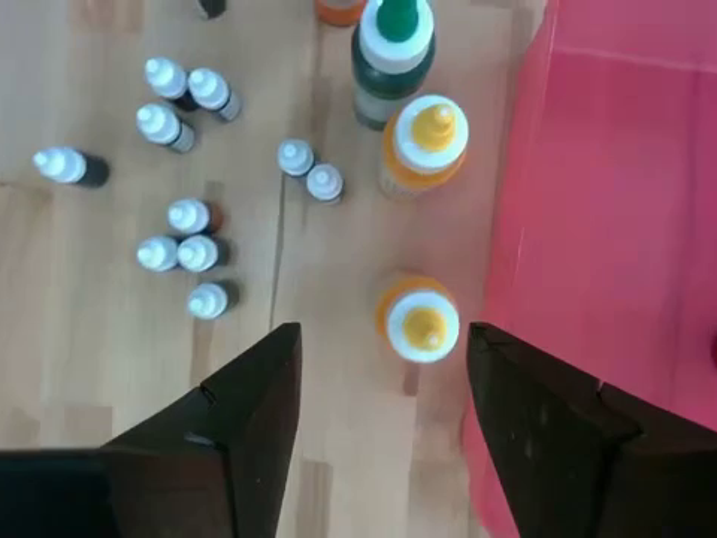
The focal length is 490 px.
The depth at the orange-bodied bottle at (417,317) is 18 cm.
In camera coordinates, the spot at pixel (468,311) has a depth of 28 cm.
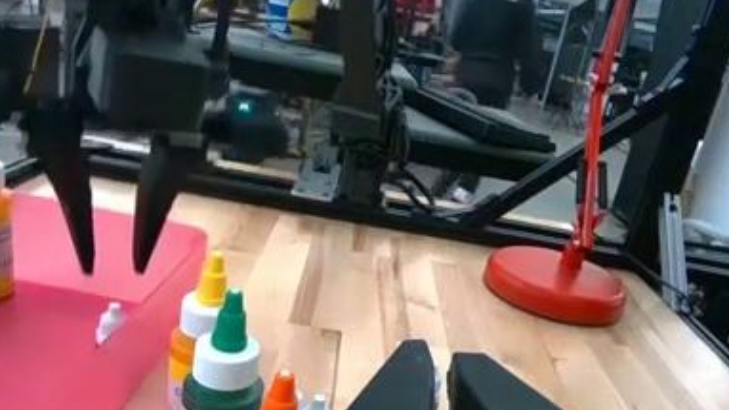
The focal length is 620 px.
The depth at the spot at pixel (458,391) is 9 cm.
In camera coordinates, the spot at pixel (214,365) has a depth of 25 cm.
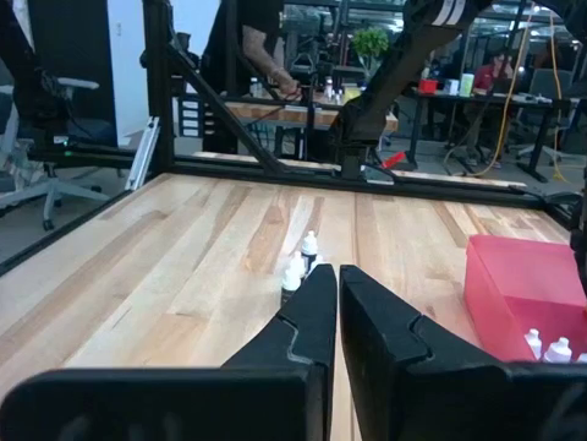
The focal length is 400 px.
The depth at the spot at pixel (42,30) is 267 cm.
In camera coordinates, the tray at (515,288) has a depth of 44 cm.
